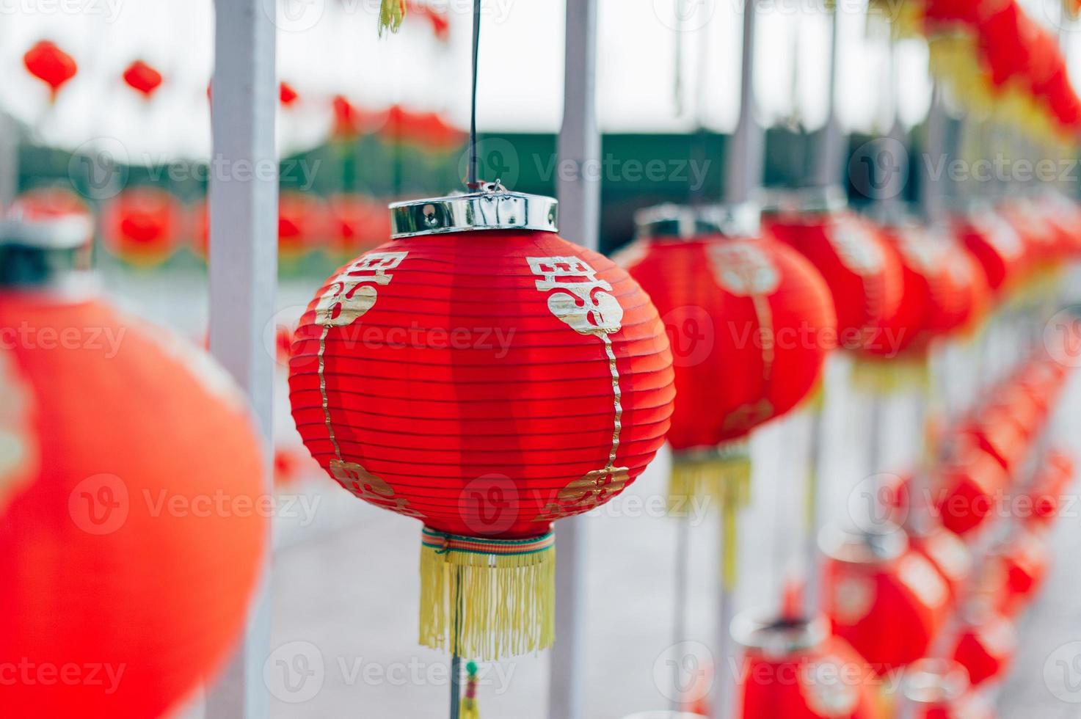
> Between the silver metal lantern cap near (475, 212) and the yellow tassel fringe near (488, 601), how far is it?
Just about 31.5 centimetres.
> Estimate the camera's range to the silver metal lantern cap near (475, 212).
Approximately 135.8 centimetres.
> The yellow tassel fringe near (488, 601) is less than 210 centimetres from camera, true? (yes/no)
yes
